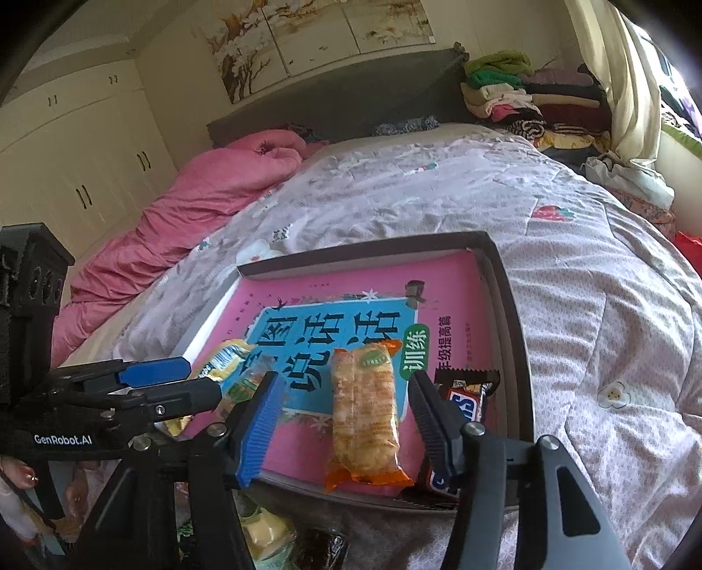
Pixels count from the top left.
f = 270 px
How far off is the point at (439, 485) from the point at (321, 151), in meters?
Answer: Straight line: 1.718m.
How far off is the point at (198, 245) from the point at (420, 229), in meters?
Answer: Straight line: 0.541m.
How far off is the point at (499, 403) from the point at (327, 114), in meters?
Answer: Straight line: 2.087m.
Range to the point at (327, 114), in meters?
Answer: It's 1.600m away.
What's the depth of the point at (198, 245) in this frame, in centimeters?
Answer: Maybe 59.5cm.
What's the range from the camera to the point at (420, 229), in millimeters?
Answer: That's 336mm.
